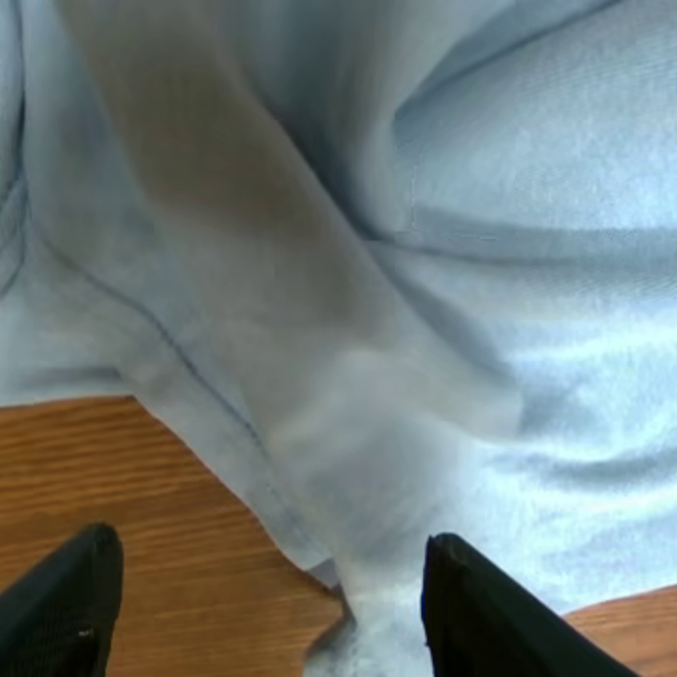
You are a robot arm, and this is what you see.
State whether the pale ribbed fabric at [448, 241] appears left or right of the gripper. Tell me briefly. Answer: My answer: right.
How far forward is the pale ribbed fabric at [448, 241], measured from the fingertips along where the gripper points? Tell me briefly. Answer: Approximately 6.7 cm.
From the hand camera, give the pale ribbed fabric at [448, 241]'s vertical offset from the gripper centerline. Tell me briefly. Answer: 3.0 cm up in the tool frame.
